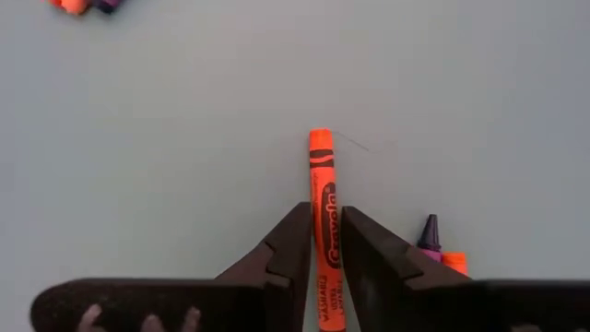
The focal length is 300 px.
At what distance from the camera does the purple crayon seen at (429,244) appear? Somewhere near 10.2cm.
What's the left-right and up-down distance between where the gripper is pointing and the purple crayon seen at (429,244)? Adjust 3.4cm to the right and 0.5cm down.
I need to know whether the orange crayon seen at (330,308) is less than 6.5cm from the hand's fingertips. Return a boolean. True
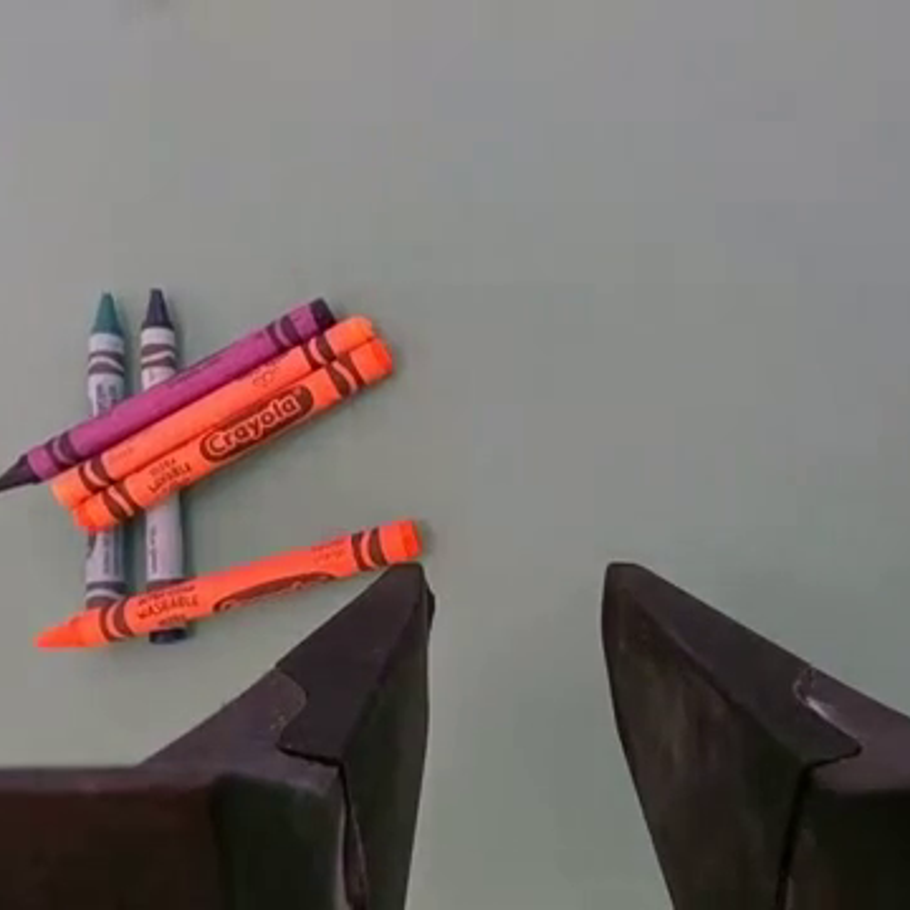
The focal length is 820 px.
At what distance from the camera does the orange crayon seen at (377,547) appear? Somewhere near 17.7cm.
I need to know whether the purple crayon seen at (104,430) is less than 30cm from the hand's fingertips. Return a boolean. True
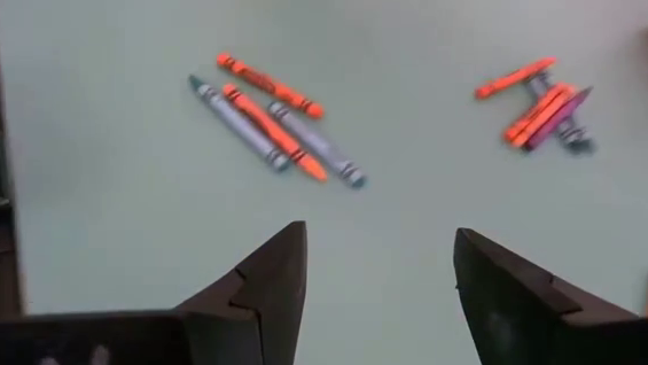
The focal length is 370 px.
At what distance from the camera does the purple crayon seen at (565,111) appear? Somewhere near 31.1cm.
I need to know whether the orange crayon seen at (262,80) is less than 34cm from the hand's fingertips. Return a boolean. True
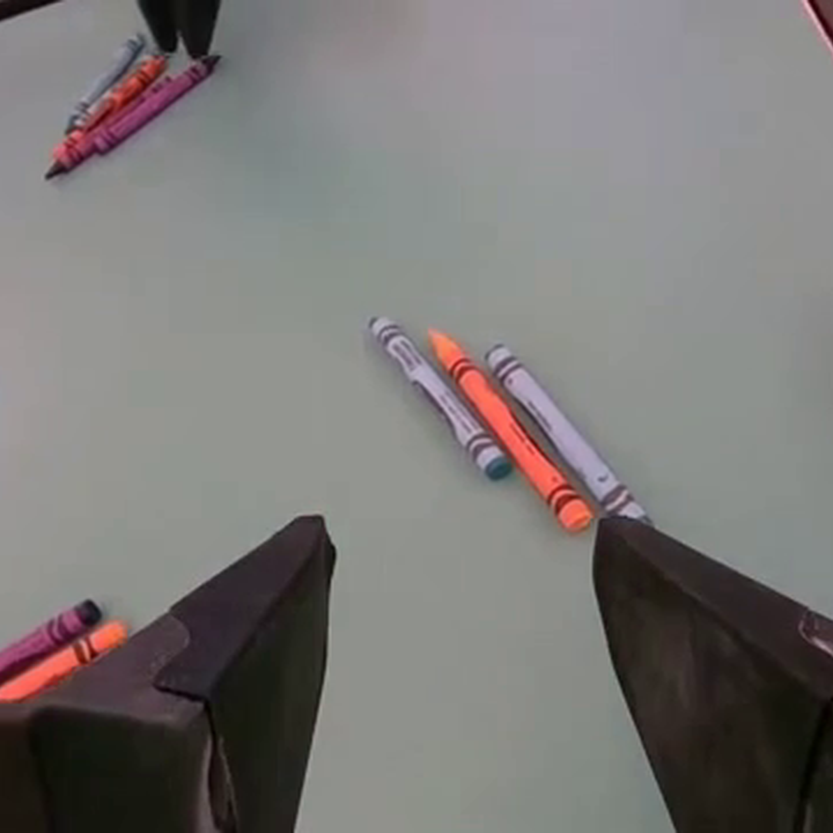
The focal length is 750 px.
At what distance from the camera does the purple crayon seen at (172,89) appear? Somewhere near 42.2cm.
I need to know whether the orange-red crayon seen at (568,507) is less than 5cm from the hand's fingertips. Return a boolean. False
